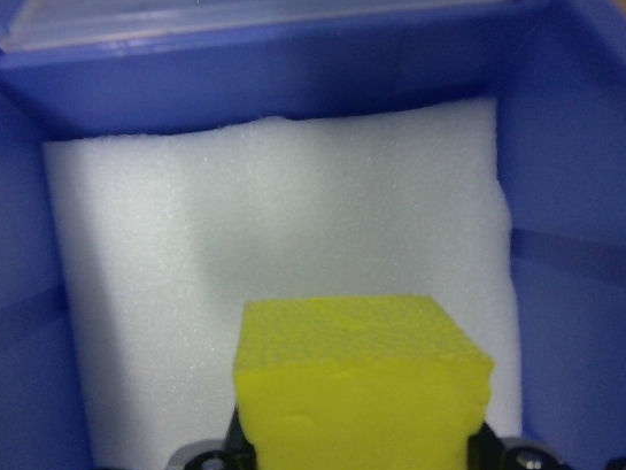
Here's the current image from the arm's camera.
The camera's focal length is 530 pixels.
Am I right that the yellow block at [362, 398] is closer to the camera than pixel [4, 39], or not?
yes
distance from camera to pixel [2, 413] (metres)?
0.157 metres
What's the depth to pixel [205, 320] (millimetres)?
203 millimetres
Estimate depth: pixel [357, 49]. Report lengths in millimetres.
173 millimetres
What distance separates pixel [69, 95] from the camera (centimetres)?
17.5 centimetres
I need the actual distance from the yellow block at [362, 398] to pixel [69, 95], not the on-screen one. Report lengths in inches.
5.3 inches
